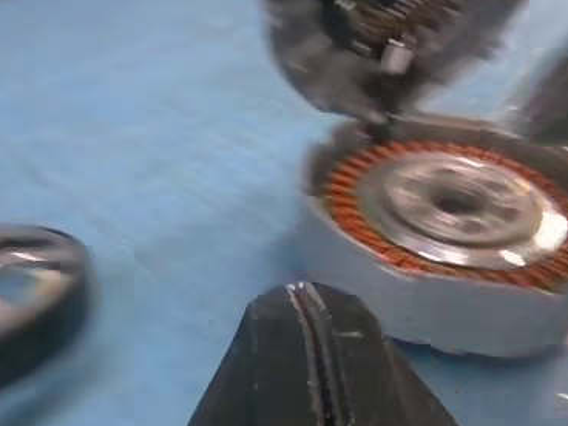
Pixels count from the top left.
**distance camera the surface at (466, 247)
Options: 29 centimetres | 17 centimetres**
17 centimetres

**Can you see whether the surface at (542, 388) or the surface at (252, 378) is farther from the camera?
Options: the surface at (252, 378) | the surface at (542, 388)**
the surface at (542, 388)

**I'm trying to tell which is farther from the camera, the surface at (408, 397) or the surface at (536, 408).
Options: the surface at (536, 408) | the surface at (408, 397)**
the surface at (536, 408)

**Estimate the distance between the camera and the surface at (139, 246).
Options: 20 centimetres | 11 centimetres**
20 centimetres

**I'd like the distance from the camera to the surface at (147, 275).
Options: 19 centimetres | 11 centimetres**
19 centimetres

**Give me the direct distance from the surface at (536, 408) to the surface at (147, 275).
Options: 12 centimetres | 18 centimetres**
12 centimetres

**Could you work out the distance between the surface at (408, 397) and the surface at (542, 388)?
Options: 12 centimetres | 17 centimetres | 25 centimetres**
12 centimetres

